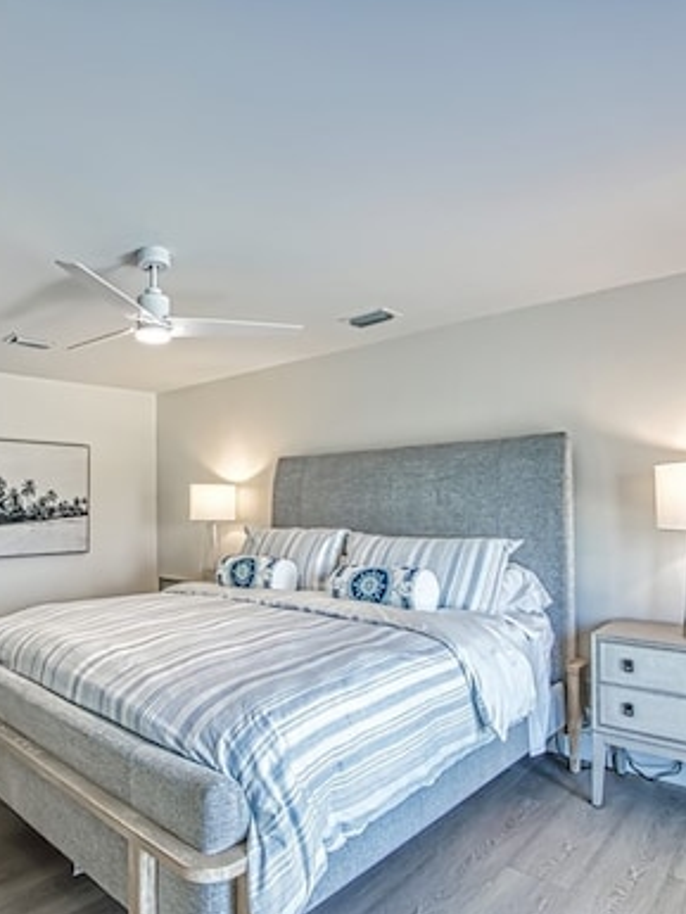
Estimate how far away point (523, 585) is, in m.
3.29
